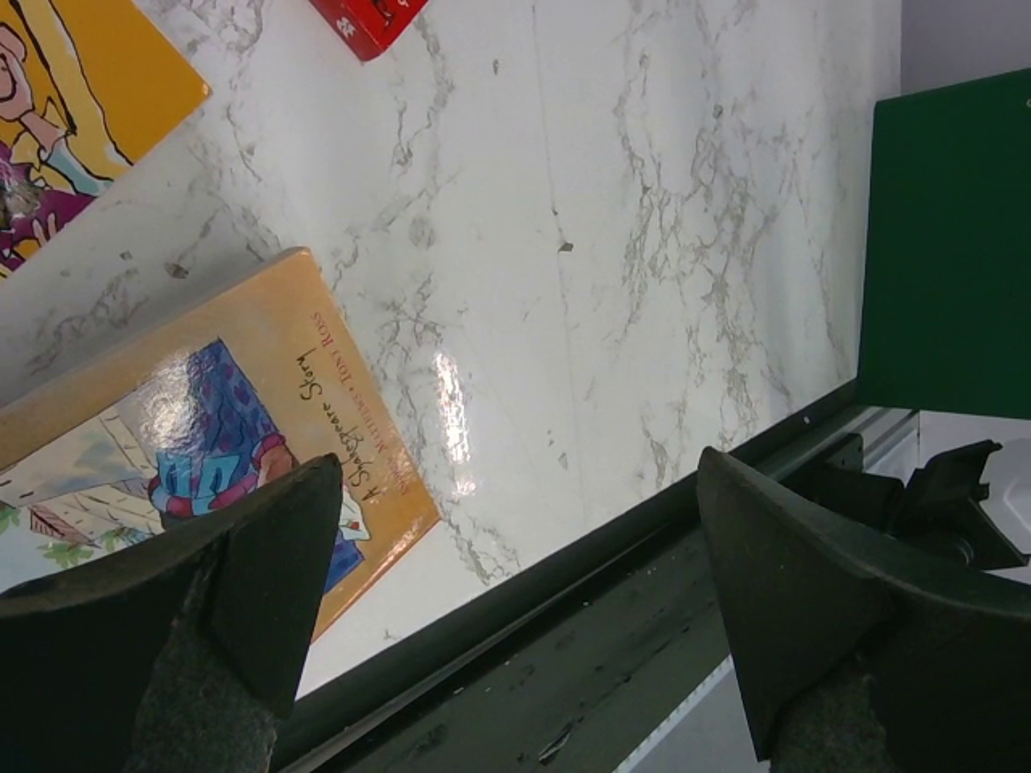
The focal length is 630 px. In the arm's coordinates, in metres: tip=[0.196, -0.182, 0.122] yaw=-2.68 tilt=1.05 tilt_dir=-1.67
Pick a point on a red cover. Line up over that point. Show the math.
Red cover: pixel (371, 24)
Where the gripper would land: (327, 431)
Gap right in the image ≈ 0.015 m
Gap up in the image ≈ 0.142 m
Image right, in the arm's axes = (cos(yaw), sin(yaw)) = (cos(-2.68), sin(-2.68)) = (-0.895, -0.445)
Image up, in the arm's axes = (-sin(yaw), cos(yaw)) = (0.445, -0.895)
Move = gap right × image right + gap up × image up = 0.015 × (-0.895, -0.445) + 0.142 × (0.445, -0.895) = (0.050, -0.134) m
New position = tip + move = (0.196, -0.182) + (0.050, -0.134) = (0.246, -0.316) m
Distance to move = √(0.050² + (-0.134)²) = 0.143 m
Lined up before the move (within 0.02 m)? 0.143 ≥ 0.02, so no
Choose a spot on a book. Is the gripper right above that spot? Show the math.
Book: pixel (248, 387)
Where the gripper would land: (327, 431)
Gap right in the image ≈ -0.028 m
Gap up in the image ≈ 0.017 m
Image right, in the arm's axes = (cos(yaw), sin(yaw)) = (cos(-2.68), sin(-2.68)) = (-0.895, -0.445)
Image up, in the arm's axes = (-sin(yaw), cos(yaw)) = (0.445, -0.895)
Move = gap right × image right + gap up × image up = -0.028 × (-0.895, -0.445) + 0.017 × (0.445, -0.895) = (0.033, -0.003) m
New position = tip + move = (0.196, -0.182) + (0.033, -0.003) = (0.229, -0.185) m
Distance to move = √(0.033² + (-0.003)²) = 0.033 m
Lined up (within 0.02 m)? 0.033 ≥ 0.02, so no
